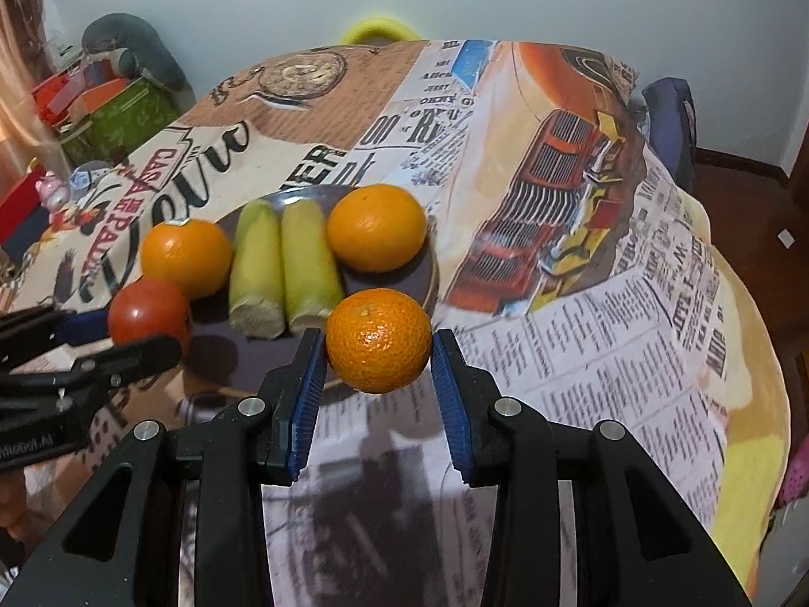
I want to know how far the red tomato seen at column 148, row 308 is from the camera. Estimated at 14 centimeters.
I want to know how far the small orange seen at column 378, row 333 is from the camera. Estimated at 11 centimeters.
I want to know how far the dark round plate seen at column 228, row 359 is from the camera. Estimated at 20 centimeters.
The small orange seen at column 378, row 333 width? It measures about 4 centimeters.
